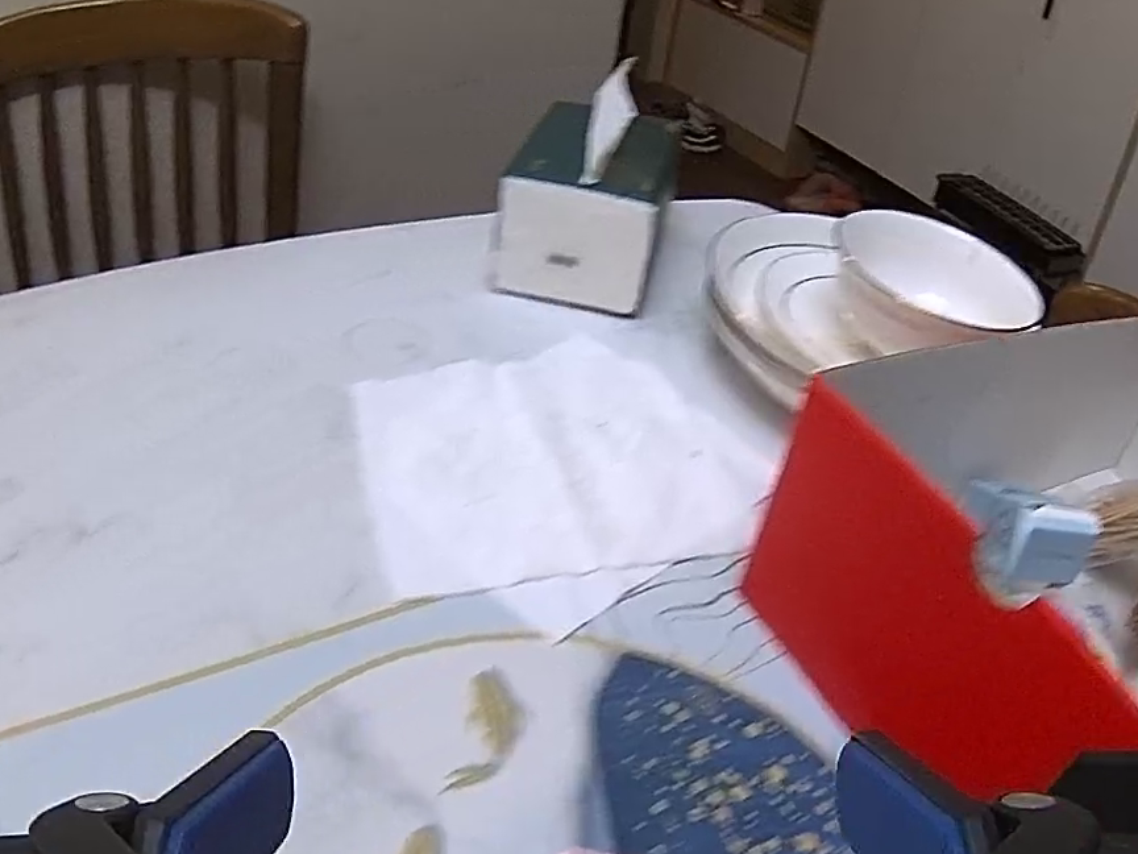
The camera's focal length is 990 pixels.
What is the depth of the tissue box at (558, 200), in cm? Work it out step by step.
Real span ~ 8.8 cm
Edge pixels: (500, 189), (661, 221)
Apparent span = sqrt((661 - 500)**2 + (221 - 189)**2) = 164 px
Depth = focal length * real span / apparent span = 990 * 8.8 / 164 = 53.1 cm
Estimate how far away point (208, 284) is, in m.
0.53
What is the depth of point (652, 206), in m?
0.50
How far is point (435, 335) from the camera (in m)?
0.51
